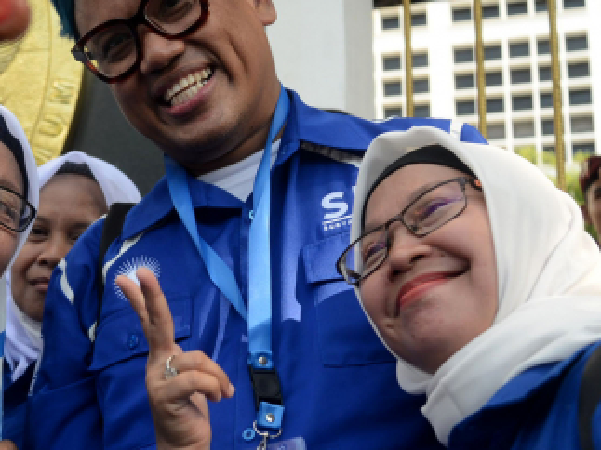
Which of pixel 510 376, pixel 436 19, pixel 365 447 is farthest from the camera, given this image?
pixel 436 19

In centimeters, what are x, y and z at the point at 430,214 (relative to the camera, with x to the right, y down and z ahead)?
(20, -1, 180)

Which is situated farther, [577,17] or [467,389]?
[577,17]

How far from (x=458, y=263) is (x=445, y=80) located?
6478 centimetres

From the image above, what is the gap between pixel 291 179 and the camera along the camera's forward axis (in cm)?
229

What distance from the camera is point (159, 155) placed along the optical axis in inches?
156

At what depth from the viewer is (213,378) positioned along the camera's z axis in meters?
1.70

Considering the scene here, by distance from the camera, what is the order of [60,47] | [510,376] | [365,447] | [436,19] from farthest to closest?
[436,19] → [60,47] → [365,447] → [510,376]

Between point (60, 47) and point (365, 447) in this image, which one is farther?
point (60, 47)

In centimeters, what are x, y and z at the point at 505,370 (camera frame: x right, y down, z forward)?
(27, 19, 154)

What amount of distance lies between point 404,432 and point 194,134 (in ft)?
2.38

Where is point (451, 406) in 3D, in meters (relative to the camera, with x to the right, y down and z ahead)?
(0.21, 0.26, 1.63)

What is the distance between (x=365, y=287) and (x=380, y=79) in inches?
2147

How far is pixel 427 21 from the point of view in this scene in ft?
210

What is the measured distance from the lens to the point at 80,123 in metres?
4.14

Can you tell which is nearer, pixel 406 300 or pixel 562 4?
pixel 406 300

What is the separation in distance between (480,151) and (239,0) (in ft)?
2.60

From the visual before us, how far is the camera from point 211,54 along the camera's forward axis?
2295mm

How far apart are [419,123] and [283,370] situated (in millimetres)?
512

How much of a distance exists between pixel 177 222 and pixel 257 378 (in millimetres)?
467

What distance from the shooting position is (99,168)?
10.8ft

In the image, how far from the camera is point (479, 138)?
2.18 m

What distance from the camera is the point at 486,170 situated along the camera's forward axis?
5.86ft
